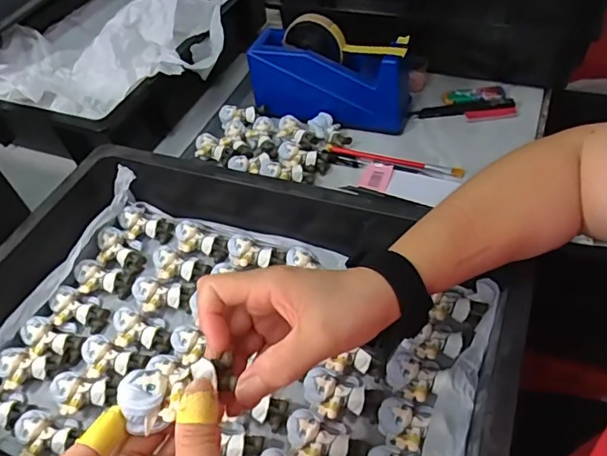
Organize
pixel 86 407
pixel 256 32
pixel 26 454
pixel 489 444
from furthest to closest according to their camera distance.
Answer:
pixel 256 32, pixel 86 407, pixel 26 454, pixel 489 444

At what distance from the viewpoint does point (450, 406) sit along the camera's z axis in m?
0.383

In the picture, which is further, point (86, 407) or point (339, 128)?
point (339, 128)

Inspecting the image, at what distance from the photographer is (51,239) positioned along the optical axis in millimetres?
517

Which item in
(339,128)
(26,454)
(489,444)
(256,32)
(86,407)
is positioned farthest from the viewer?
(256,32)

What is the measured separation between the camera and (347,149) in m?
0.590

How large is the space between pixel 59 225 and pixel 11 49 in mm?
343

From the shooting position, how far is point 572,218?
0.349 m

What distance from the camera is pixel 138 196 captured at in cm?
56.3

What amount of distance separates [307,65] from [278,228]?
0.211 meters

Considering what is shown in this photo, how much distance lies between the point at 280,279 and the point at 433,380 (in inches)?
6.90

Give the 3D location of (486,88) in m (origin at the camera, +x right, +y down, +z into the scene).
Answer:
(0.228, -0.173, 0.616)

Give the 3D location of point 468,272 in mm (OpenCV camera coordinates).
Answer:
(113, 30, 338)

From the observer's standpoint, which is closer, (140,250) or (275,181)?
(275,181)

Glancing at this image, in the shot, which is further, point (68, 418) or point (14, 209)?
point (14, 209)

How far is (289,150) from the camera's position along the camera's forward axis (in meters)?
0.596

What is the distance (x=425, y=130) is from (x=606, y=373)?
406 mm

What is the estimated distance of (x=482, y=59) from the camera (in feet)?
2.063

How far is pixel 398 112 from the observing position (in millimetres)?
588

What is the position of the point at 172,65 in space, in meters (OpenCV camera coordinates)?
(-0.164, -0.204, 0.625)

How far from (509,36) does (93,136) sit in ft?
1.650

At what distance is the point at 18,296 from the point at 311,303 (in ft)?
1.171

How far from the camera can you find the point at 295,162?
588mm
